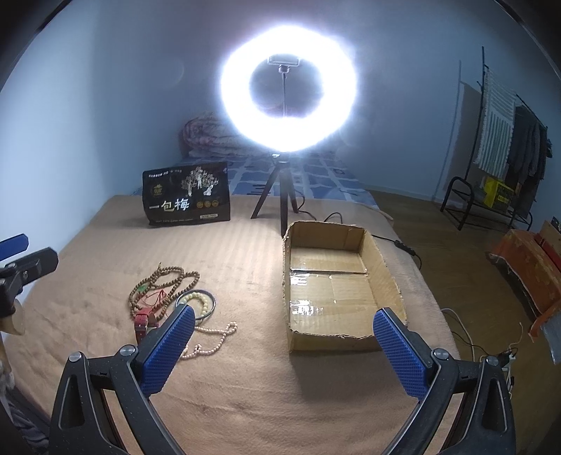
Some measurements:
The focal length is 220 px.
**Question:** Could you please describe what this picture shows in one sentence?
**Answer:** A robot's grippers reach over a table covered in tan cloth that holds an open cardboard box, some beaded jewelry and a black package, with a lit lamp on a tripod and a bed behind.

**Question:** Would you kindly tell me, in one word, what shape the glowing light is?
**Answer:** Ring

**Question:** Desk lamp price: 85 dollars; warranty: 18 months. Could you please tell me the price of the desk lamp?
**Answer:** The desk lamp costs 85 dollars.

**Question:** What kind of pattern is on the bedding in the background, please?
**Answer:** A checked pattern

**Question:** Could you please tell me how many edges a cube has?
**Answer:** A cube has 12 edges.

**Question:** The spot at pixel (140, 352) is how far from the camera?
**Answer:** 0.064 m.

